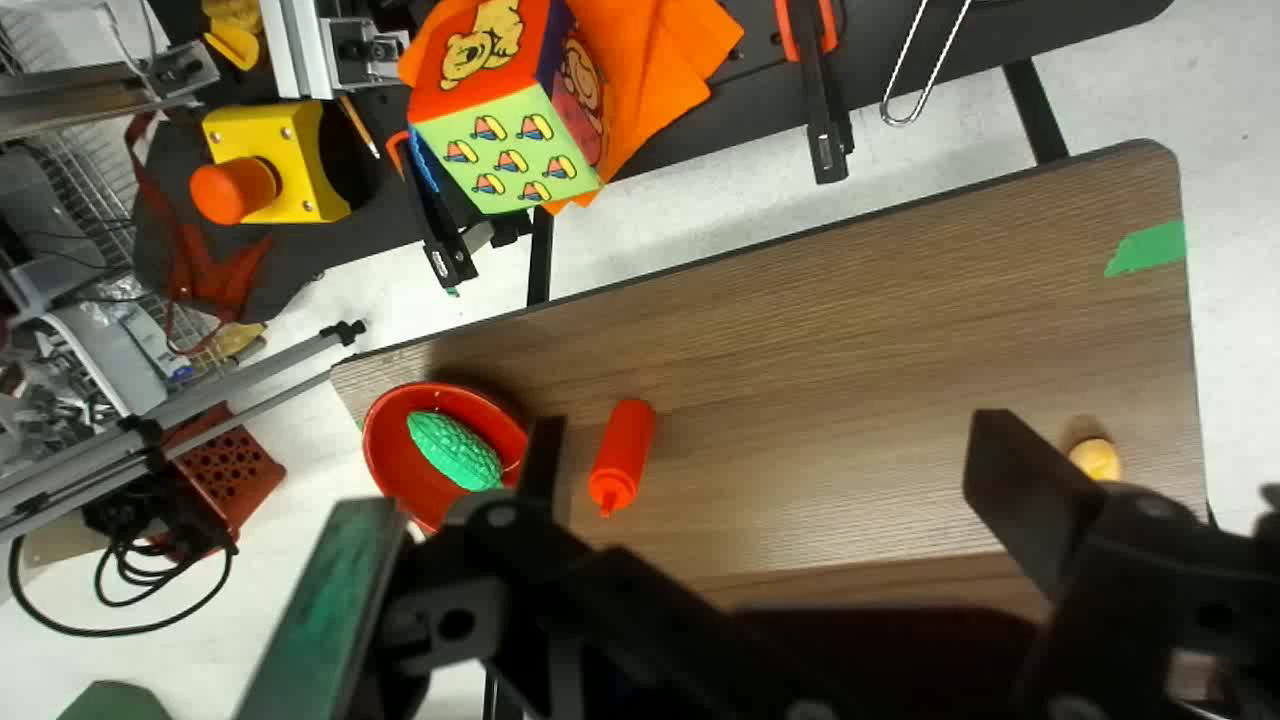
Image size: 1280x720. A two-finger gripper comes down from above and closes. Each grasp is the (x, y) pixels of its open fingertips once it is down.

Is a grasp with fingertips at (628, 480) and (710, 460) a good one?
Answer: No

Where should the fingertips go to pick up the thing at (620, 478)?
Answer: [[583, 439], [653, 495]]

